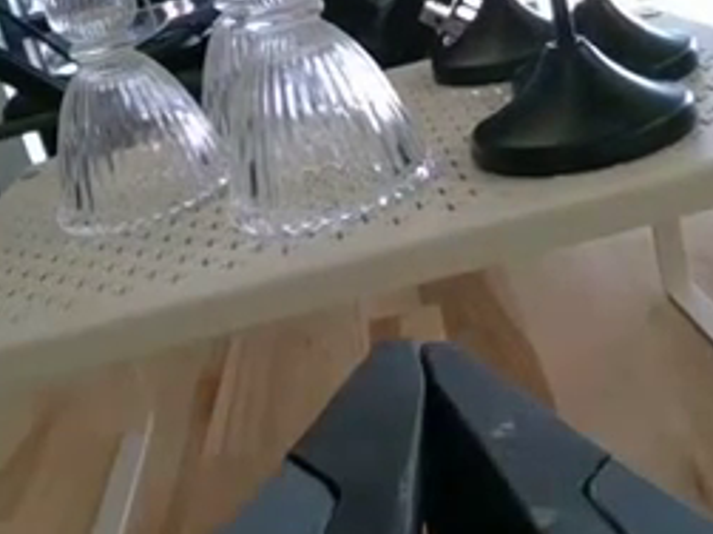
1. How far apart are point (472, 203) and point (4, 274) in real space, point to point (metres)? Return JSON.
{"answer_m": 0.148}
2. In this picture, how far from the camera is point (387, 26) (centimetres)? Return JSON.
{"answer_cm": 56.6}
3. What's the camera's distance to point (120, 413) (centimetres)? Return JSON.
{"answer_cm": 51.8}
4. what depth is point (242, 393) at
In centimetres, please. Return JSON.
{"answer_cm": 50.7}
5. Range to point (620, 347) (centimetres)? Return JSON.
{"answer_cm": 45.8}
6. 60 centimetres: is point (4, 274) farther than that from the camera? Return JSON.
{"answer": false}
